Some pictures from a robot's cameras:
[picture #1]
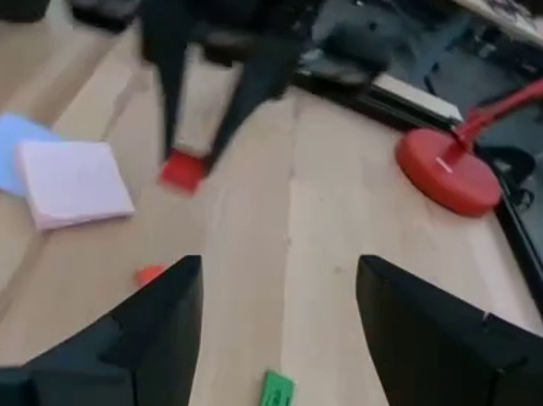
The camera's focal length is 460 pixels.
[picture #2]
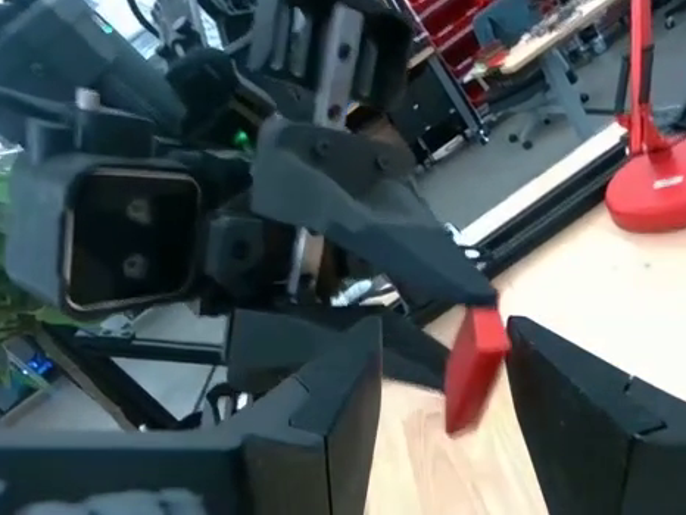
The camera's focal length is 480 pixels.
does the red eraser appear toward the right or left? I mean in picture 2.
right

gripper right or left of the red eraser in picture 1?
right

